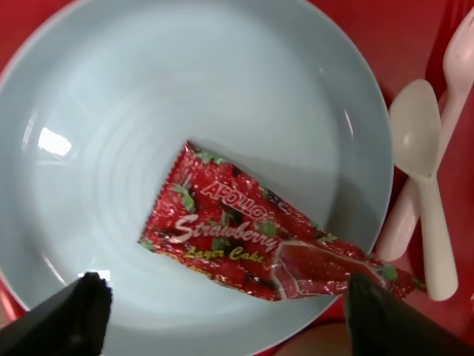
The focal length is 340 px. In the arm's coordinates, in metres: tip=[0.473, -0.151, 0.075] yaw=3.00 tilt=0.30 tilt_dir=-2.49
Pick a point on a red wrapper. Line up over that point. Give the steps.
Red wrapper: at (229, 233)
Where the gripper would land: (195, 206)
Offset right in the picture ≈ 0.016 m
Offset up in the picture ≈ -0.014 m
Picture right, in the arm's axes = (cos(yaw), sin(yaw)) = (cos(3.00), sin(3.00)) = (-0.990, 0.141)
Picture up, in the arm's axes = (-sin(yaw), cos(yaw)) = (-0.141, -0.990)
Move = offset right * picture right + offset up * picture up = 0.016 * (-0.990, 0.141) + (-0.014) * (-0.141, -0.990) = (-0.014, 0.016) m
New position = tip + move = (0.473, -0.151) + (-0.014, 0.016) = (0.459, -0.135) m
Length of the move = sqrt((-0.014)^2 + 0.016^2) = 0.021 m
Lined up before the move (within 0.02 m)? 0.021 >= 0.02, so no
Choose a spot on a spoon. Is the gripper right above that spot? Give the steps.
Spoon: at (416, 130)
Where the gripper would land: (195, 206)
Offset right in the picture ≈ 0.113 m
Offset up in the picture ≈ 0.036 m
Picture right, in the arm's axes = (cos(yaw), sin(yaw)) = (cos(3.00), sin(3.00)) = (-0.990, 0.141)
Picture up, in the arm's axes = (-sin(yaw), cos(yaw)) = (-0.141, -0.990)
Move = offset right * picture right + offset up * picture up = 0.113 * (-0.990, 0.141) + 0.036 * (-0.141, -0.990) = (-0.117, -0.020) m
New position = tip + move = (0.473, -0.151) + (-0.117, -0.020) = (0.356, -0.171) m
Length of the move = sqrt((-0.117)^2 + (-0.020)^2) = 0.119 m
Lined up (within 0.02 m)? 0.119 >= 0.02, so no
